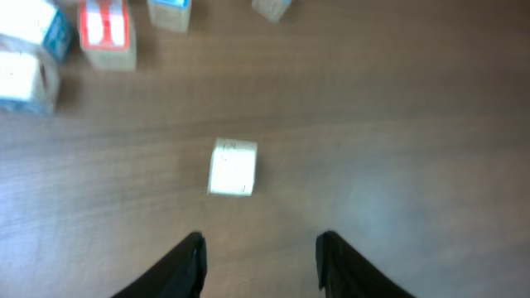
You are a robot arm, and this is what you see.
How much further along its pointing direction must the tool tip go to reach the level of the plain pale cube at column 233, row 166? Counting only the direction the gripper points, the plain pale cube at column 233, row 166 is ahead of the jaw tips by 9.6 centimeters.
Left or right: which way must the jaws travel to line up with the plain pale cube at column 233, row 166? The plain pale cube at column 233, row 166 lies to the gripper's left.
From the jaws, how far left or right is the red-lettered cube at column 105, row 33? Measured left/right from the fingertips, the red-lettered cube at column 105, row 33 sits 11.2 centimeters left.
How far do you have to raise or lower the gripper, in its own frame, to point straight at the red-lettered cube at column 105, row 33? Aligning the fingers with the red-lettered cube at column 105, row 33, as seen in the wrist camera, takes a vertical move of 6.3 centimeters up.
